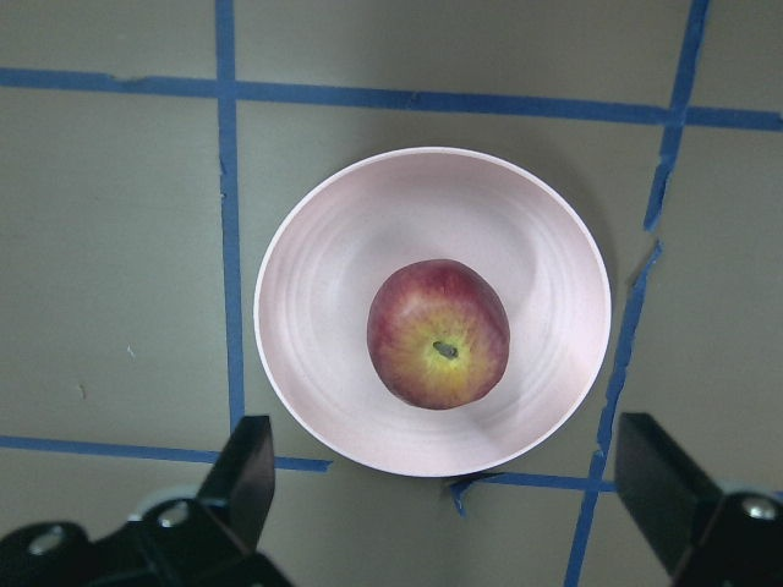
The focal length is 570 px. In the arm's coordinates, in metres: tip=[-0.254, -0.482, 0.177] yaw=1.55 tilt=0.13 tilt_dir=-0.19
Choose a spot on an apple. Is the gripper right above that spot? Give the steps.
Apple: pixel (438, 335)
Spot straight below the gripper: (436, 288)
Gap right in the image ≈ 0.001 m
Gap up in the image ≈ -0.019 m
Image right, in the arm's axes = (cos(yaw), sin(yaw)) = (cos(1.55), sin(1.55)) = (0.021, 1.000)
Image up, in the arm's axes = (-sin(yaw), cos(yaw)) = (-1.000, 0.021)
Move = gap right * image right + gap up * image up = 0.001 * (0.021, 1.000) + (-0.019) * (-1.000, 0.021) = (0.019, 0.001) m
Goal = tip + move = (-0.254, -0.482) + (0.019, 0.001) = (-0.235, -0.481) m
Length of the move = sqrt(0.019^2 + 0.001^2) = 0.019 m
Lined up (within 0.02 m)? 0.019 < 0.02, so yes
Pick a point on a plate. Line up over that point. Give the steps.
Plate: pixel (406, 207)
Spot straight below the gripper: (436, 288)
Gap right in the image ≈ -0.016 m
Gap up in the image ≈ 0.029 m
Image right, in the arm's axes = (cos(yaw), sin(yaw)) = (cos(1.55), sin(1.55)) = (0.021, 1.000)
Image up, in the arm's axes = (-sin(yaw), cos(yaw)) = (-1.000, 0.021)
Move = gap right * image right + gap up * image up = -0.016 * (0.021, 1.000) + 0.029 * (-1.000, 0.021) = (-0.029, -0.015) m
Goal = tip + move = (-0.254, -0.482) + (-0.029, -0.015) = (-0.283, -0.497) m
Length of the move = sqrt((-0.029)^2 + (-0.015)^2) = 0.033 m
Lined up already (within 0.02 m)? 0.033 >= 0.02, so no
